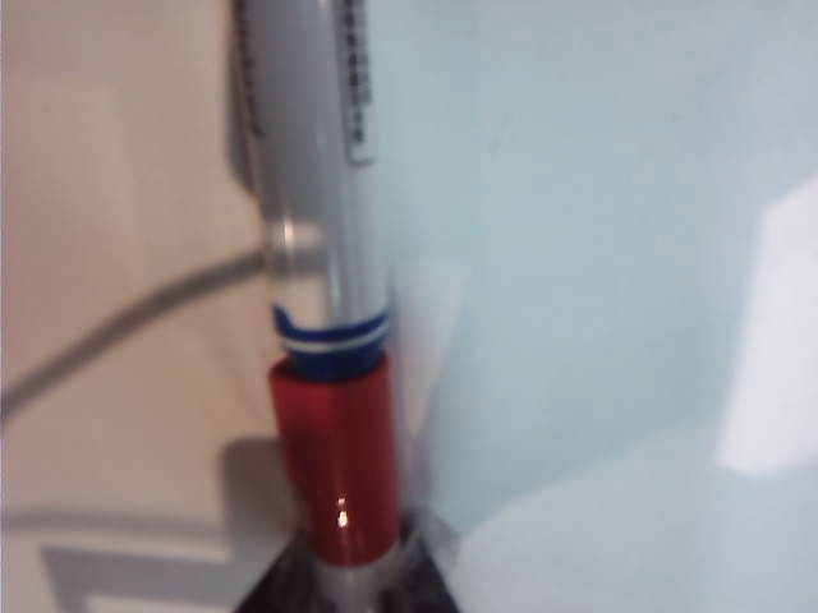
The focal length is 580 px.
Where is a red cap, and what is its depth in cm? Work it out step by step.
Location: (334, 424)
Edges: (286, 465), (393, 456)
Apparent size = √((393 - 286)² + (465 - 456)²) = 107 px
Real size ≈ 1.5 cm
Depth = focal length × real size / apparent size = 580 × 1.5 / 107 = 8.1 cm
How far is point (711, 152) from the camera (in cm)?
7.2
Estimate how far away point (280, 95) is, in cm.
6.5
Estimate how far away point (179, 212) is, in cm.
8.2
